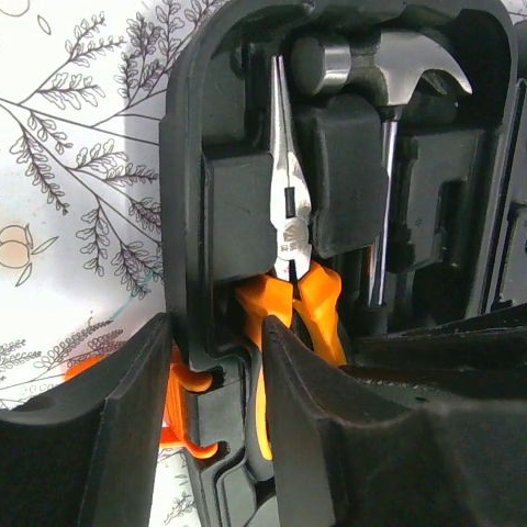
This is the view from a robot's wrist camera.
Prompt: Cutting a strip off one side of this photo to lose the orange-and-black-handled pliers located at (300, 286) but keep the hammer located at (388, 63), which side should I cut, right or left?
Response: Left

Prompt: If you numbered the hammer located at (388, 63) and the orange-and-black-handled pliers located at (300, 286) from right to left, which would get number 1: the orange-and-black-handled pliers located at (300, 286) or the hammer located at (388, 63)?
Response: The hammer

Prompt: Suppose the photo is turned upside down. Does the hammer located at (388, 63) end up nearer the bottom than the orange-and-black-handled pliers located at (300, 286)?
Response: Yes

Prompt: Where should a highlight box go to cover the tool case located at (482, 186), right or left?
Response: Right

